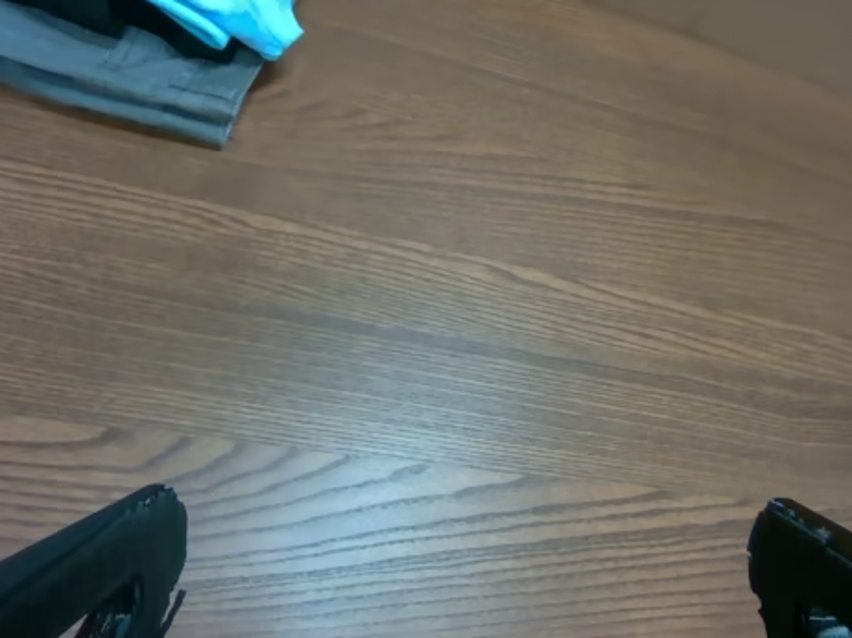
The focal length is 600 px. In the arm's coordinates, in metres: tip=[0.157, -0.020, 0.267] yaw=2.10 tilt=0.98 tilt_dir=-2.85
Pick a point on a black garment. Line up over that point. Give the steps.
Black garment: at (94, 8)
Spot straight below the gripper: (301, 587)
Offset right in the picture ≈ -0.179 m
Offset up in the picture ≈ 0.325 m
Picture right, in the arm's axes = (cos(yaw), sin(yaw)) = (cos(2.10), sin(2.10)) = (-0.505, 0.863)
Picture up, in the arm's axes = (-sin(yaw), cos(yaw)) = (-0.863, -0.505)
Move = offset right × picture right + offset up × picture up = -0.179 × (-0.505, 0.863) + 0.325 × (-0.863, -0.505) = (-0.190, -0.319) m
Goal = tip + move = (0.157, -0.020) + (-0.190, -0.319) = (-0.033, -0.339) m
Length of the move = √((-0.190)² + (-0.319)²) = 0.371 m
Already lined up (within 0.02 m)? 0.371 ≥ 0.02, so no
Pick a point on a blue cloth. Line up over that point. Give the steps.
Blue cloth: at (225, 4)
Spot straight below the gripper: (301, 587)
Offset right in the picture ≈ -0.105 m
Offset up in the picture ≈ 0.349 m
Picture right, in the arm's axes = (cos(yaw), sin(yaw)) = (cos(2.10), sin(2.10)) = (-0.505, 0.863)
Picture up, in the arm's axes = (-sin(yaw), cos(yaw)) = (-0.863, -0.505)
Move = offset right × picture right + offset up × picture up = -0.105 × (-0.505, 0.863) + 0.349 × (-0.863, -0.505) = (-0.248, -0.267) m
Goal = tip + move = (0.157, -0.020) + (-0.248, -0.267) = (-0.091, -0.287) m
Length of the move = √((-0.248)² + (-0.267)²) = 0.364 m
Already lined up (within 0.02 m)? 0.364 ≥ 0.02, so no
